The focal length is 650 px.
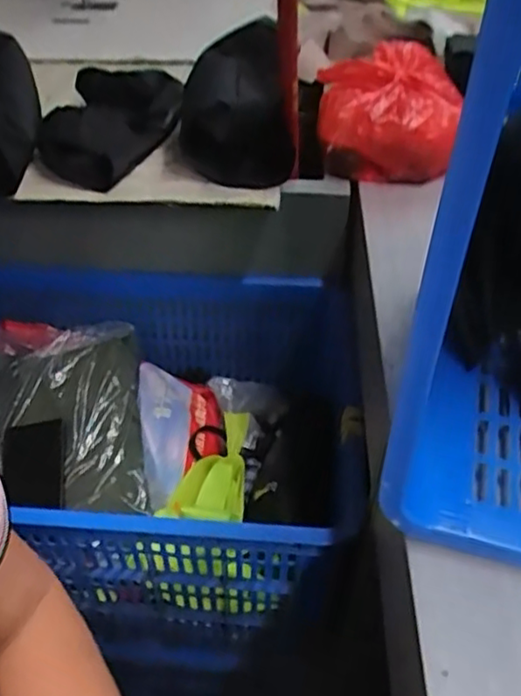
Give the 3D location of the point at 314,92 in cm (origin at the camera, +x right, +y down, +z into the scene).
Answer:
(8.0, -38.1, 96.5)

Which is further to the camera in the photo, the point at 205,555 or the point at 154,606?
the point at 154,606

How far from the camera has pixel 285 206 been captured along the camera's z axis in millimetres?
826

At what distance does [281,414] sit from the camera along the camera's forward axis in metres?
1.03

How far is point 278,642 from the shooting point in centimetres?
81.1

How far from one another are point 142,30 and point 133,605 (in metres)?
1.13

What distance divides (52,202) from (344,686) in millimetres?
686

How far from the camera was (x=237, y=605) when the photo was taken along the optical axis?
75.0 centimetres

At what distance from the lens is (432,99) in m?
0.82

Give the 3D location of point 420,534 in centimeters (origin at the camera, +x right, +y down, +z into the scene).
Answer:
(11.3, 13.2, 46.4)

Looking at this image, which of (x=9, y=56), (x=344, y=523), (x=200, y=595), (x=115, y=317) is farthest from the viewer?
(x=115, y=317)

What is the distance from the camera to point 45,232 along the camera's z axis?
0.82 m

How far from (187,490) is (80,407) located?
0.18 meters

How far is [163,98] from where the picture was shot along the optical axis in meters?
0.91

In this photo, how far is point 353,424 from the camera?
71.8cm

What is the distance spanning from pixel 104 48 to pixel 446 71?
0.70 m

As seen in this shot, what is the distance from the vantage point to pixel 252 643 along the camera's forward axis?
32.66 inches

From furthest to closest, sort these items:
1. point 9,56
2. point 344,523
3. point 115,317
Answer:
point 115,317, point 9,56, point 344,523

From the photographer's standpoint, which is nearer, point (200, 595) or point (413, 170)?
point (200, 595)

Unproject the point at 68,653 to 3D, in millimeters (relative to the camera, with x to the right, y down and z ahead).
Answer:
(-104, 166, 352)

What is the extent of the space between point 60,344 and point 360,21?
75.6 cm

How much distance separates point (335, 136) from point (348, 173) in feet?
0.24

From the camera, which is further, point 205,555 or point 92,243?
point 92,243
